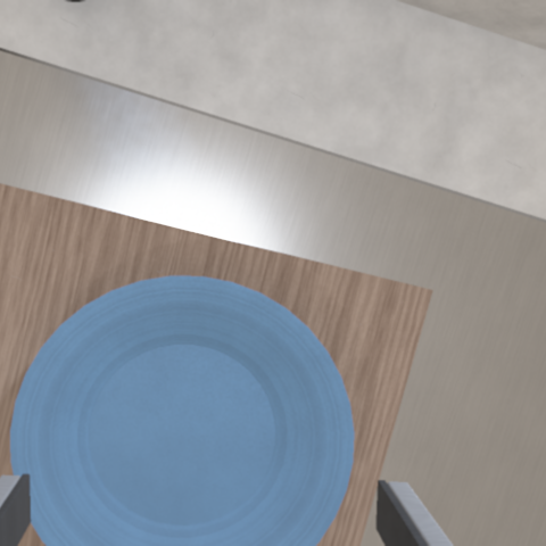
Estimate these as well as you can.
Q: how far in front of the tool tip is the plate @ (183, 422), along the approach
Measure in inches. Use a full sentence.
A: For the fingertips to be even with the plate, the arm must advance 8.0 inches.
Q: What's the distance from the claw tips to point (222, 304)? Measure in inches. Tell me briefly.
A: Point (222, 304) is located 7.6 inches from the end effector's fingertips.
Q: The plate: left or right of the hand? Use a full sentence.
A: For alignment with the plate, the direction of travel is left.
